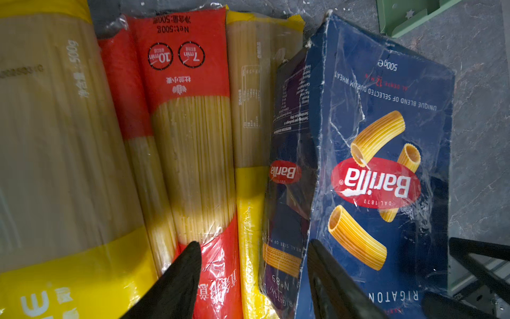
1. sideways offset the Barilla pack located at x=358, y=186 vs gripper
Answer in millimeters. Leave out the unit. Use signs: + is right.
72
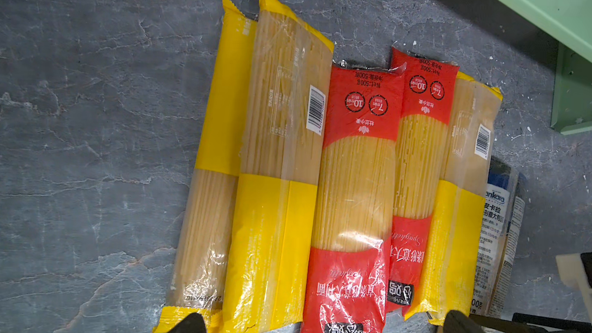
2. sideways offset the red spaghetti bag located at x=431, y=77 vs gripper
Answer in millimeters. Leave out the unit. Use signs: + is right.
123
